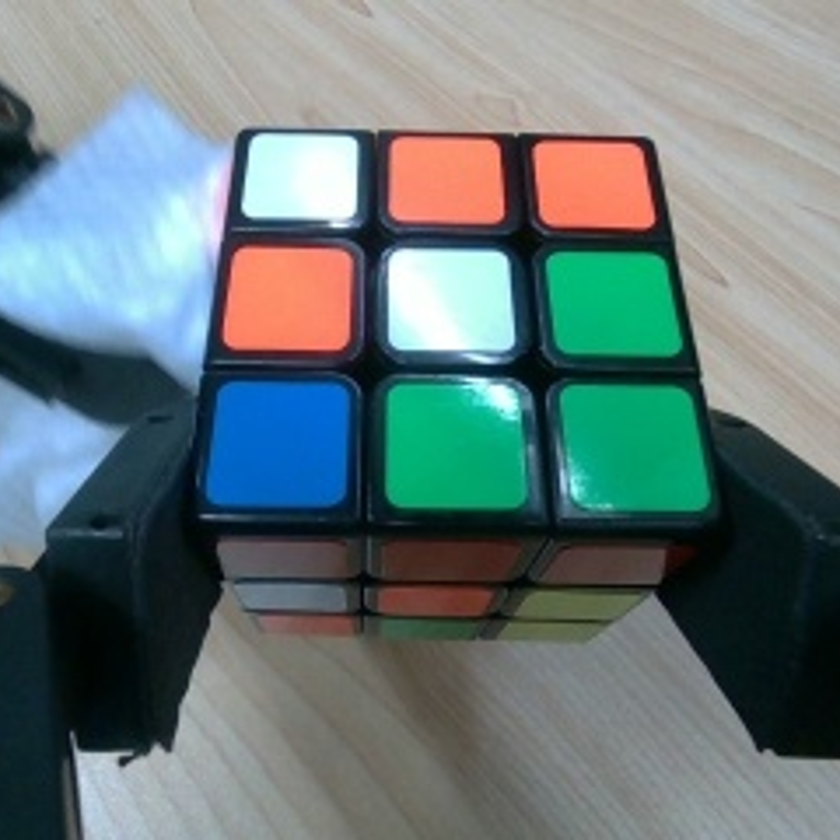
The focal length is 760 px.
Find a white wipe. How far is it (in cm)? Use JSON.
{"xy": [89, 253], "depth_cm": 10.0}
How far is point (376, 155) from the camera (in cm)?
8.7
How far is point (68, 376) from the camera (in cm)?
11.1
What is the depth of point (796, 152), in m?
0.26
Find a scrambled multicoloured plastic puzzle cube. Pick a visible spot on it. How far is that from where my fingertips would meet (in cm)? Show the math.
Where the fingertips would meet: at (419, 463), depth ≈ 11.2 cm
Scrambled multicoloured plastic puzzle cube: at (456, 481), depth ≈ 6.9 cm
Forward = object depth - fingertip depth = 6.9 - 11.2 = -4.3 cm
Right of the fingertips ≈ 0.0 cm
Down from the fingertips ≈ -0.1 cm
Total distance = √(forward² + right² + down²) = √((-4.3)² + 0.0² + (-0.1)²) = 4.3 cm
